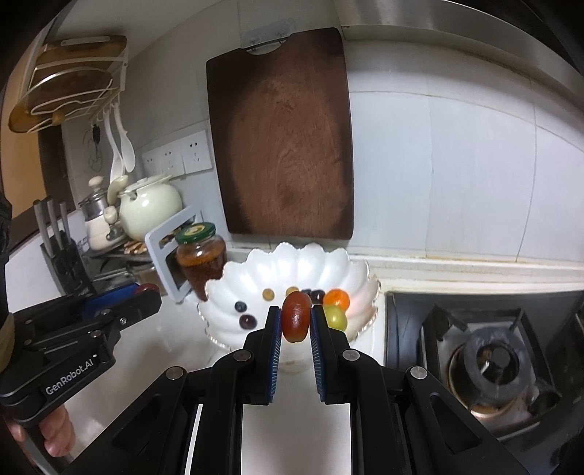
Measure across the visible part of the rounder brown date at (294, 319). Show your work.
True size ≈ 2.9 cm
Opposite edges: (293, 342), (297, 291)
Size in the image = √((297 − 293)² + (342 − 291)²) = 51 px
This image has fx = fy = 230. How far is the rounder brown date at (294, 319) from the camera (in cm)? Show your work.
Distance = focal length × true size ÷ size in the image = 230 × 2.9 ÷ 51 = 13.1 cm
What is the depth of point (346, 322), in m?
0.305
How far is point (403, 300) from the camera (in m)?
0.368
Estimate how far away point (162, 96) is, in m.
0.384
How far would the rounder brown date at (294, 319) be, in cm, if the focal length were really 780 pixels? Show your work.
Distance = focal length × true size ÷ size in the image = 780 × 2.9 ÷ 51 = 44.4 cm
